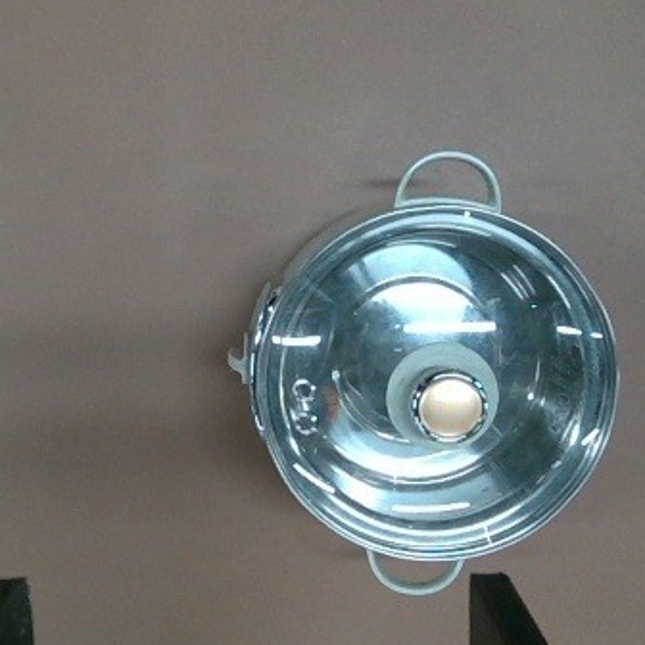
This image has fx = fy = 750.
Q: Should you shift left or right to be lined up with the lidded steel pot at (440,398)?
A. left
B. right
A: B. right
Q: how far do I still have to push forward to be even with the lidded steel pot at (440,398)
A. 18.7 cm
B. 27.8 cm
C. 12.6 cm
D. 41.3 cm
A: B. 27.8 cm
